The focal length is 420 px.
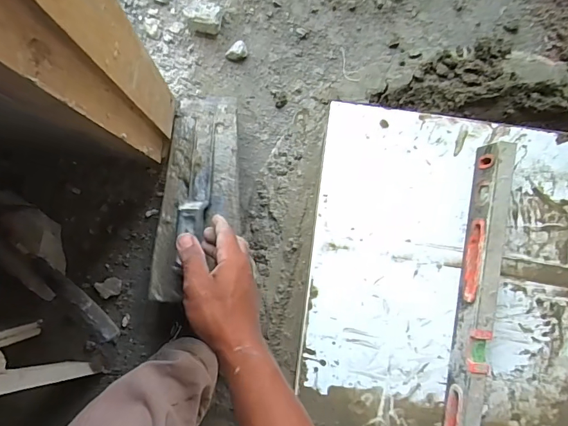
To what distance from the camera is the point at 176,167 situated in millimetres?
590

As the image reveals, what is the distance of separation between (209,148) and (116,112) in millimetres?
214

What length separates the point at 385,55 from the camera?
0.679 m

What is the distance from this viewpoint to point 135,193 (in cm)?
64.2

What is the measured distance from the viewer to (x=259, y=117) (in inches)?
26.35

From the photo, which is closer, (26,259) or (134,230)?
(26,259)

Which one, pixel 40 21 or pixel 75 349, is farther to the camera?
pixel 75 349

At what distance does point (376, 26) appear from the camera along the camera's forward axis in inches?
26.80

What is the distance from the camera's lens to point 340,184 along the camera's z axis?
63.6cm

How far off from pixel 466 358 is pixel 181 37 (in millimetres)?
632

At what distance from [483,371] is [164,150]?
541mm

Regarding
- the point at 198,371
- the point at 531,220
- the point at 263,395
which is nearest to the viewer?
the point at 263,395

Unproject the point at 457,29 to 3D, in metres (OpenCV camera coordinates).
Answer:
(0.270, -0.285, 0.687)

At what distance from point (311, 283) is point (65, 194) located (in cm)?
40.0

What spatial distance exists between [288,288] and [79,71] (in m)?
0.429

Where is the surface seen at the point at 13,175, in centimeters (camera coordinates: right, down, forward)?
(-41.9, -5.9, 63.8)

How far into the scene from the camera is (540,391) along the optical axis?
662mm

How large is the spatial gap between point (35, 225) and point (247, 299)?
355 millimetres

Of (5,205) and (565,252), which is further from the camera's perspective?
(565,252)

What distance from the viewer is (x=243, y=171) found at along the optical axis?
667 mm

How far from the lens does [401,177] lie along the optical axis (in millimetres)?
648

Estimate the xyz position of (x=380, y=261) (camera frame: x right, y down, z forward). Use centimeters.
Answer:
(14.4, 7.3, 64.2)

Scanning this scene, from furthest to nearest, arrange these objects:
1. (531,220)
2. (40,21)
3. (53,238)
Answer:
(531,220) → (53,238) → (40,21)
